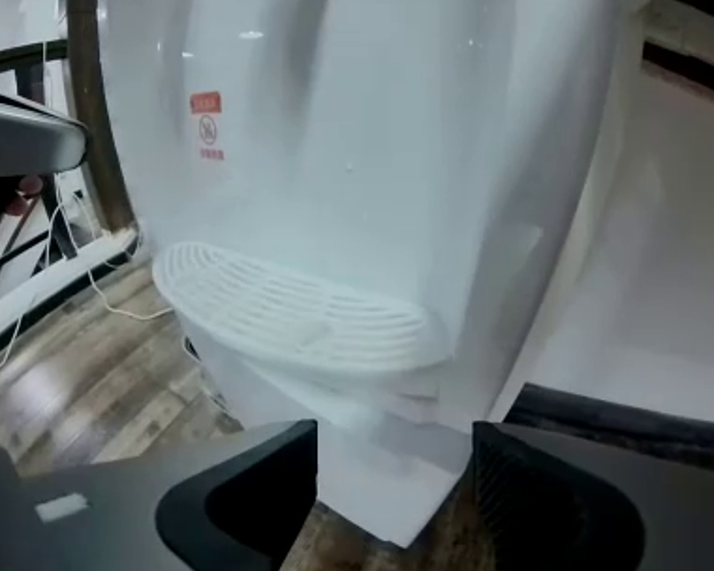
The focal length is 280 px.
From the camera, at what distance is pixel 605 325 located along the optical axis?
14.26 inches

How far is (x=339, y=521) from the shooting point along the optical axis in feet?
1.294

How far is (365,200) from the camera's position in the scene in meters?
0.131

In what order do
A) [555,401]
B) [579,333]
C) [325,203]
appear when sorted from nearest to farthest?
1. [325,203]
2. [579,333]
3. [555,401]

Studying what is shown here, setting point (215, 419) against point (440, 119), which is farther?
point (215, 419)

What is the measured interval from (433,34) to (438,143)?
0.043 m

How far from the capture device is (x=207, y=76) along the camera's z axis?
0.460 ft

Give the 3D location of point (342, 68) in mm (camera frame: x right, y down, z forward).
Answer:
(-8, -94, 106)

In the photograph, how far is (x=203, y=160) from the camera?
172 mm

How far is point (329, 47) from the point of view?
0.104 meters

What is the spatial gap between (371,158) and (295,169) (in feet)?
0.147

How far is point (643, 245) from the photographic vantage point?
27.1 centimetres

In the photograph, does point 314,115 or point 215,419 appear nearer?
point 314,115

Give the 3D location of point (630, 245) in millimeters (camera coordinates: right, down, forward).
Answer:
(370, -55, 282)

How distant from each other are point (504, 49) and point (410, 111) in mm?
43

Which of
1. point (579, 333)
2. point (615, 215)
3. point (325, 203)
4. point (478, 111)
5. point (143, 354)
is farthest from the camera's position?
point (143, 354)

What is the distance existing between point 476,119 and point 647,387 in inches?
24.91

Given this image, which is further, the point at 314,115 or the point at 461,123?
the point at 314,115

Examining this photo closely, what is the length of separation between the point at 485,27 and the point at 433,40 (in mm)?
21

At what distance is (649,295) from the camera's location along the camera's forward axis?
0.296 m

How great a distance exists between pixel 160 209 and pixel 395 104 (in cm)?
20.7

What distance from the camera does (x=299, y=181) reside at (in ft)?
0.476

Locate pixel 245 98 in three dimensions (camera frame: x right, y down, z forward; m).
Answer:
(-0.064, -0.102, 0.137)
